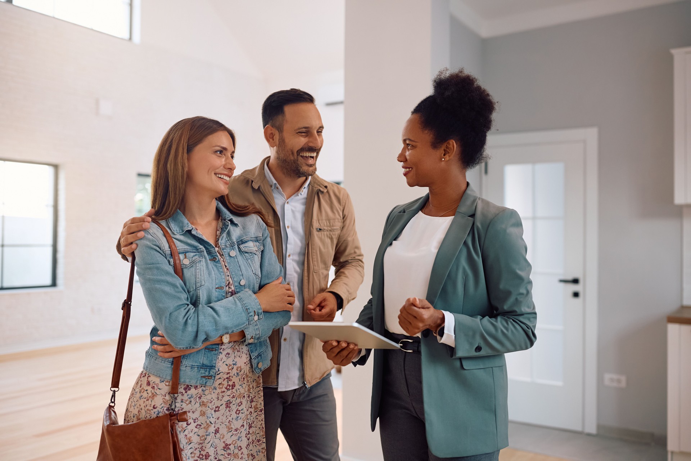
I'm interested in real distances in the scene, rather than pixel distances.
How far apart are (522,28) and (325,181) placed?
3.21 meters

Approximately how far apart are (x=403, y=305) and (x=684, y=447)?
9.63 ft

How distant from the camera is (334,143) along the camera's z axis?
855 cm

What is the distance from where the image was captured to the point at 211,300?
4.60 feet

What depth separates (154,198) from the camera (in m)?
1.46

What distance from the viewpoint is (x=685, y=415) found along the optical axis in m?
3.25

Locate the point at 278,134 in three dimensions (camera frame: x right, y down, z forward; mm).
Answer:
(-232, -333, 1830)

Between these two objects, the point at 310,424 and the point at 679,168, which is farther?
the point at 679,168

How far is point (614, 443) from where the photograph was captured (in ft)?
12.7

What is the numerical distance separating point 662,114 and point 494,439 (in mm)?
3478

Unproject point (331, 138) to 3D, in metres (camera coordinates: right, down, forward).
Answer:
(-0.23, -1.48, 8.51)

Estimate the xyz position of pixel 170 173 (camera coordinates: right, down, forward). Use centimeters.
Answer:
(-48, -16, 146)

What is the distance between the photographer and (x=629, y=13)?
395cm

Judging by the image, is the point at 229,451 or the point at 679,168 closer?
the point at 229,451

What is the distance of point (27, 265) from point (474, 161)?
23.6ft

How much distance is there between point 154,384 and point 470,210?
0.93 m

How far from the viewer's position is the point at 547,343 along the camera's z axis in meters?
4.22

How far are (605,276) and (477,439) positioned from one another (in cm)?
323

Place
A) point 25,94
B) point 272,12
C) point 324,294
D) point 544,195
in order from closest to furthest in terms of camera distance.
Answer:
point 324,294 < point 544,195 < point 25,94 < point 272,12

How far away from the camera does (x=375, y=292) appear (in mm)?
1476

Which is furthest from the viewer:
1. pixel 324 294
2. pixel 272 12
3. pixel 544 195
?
pixel 272 12

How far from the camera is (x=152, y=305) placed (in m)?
1.31

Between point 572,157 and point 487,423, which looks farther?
point 572,157
